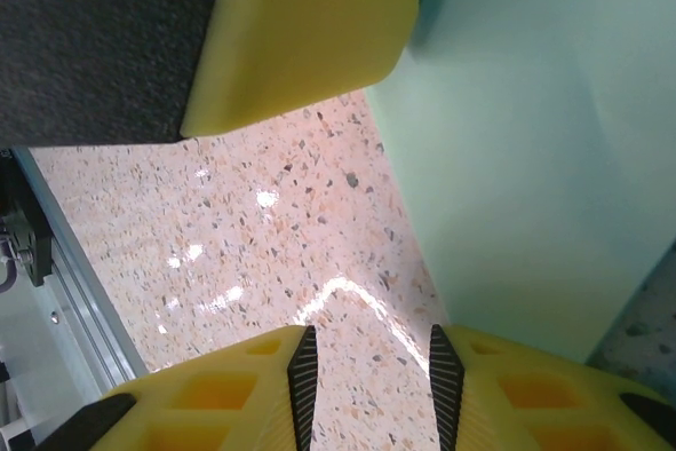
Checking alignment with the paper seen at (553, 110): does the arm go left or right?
right
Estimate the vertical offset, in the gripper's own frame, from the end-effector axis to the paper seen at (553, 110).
up 2 inches
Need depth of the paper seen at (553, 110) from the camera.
about 3 inches
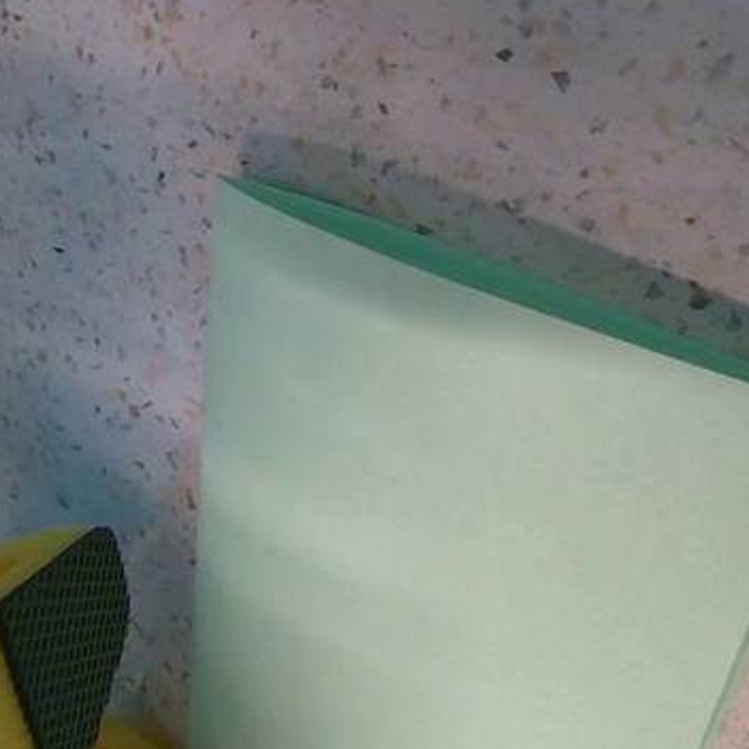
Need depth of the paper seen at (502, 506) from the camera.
about 5 inches
